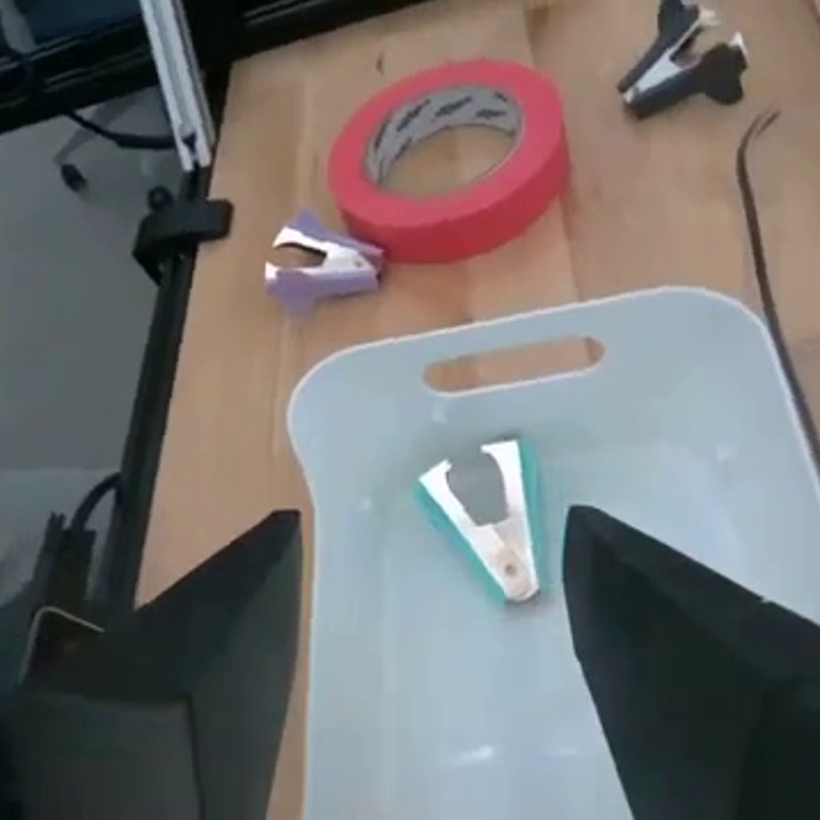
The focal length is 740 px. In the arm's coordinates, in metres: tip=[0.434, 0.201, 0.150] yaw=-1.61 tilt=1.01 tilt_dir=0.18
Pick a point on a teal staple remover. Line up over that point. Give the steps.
Teal staple remover: at (479, 486)
Spot straight below the gripper: (563, 743)
Error right in the picture ≈ -0.016 m
Error up in the picture ≈ 0.082 m
Picture right, in the arm's axes = (cos(yaw), sin(yaw)) = (cos(-1.61), sin(-1.61)) = (-0.039, -0.999)
Picture up, in the arm's axes = (-sin(yaw), cos(yaw)) = (0.999, -0.039)
Move = error right · picture right + error up · picture up = -0.016 · (-0.039, -0.999) + 0.082 · (0.999, -0.039) = (0.083, 0.013) m
Target = tip + move = (0.434, 0.201) + (0.083, 0.013) = (0.517, 0.214) m
Length of the move = √(0.083² + 0.013²) = 0.084 m
Already lined up (within 0.02 m)? 0.084 ≥ 0.02, so no
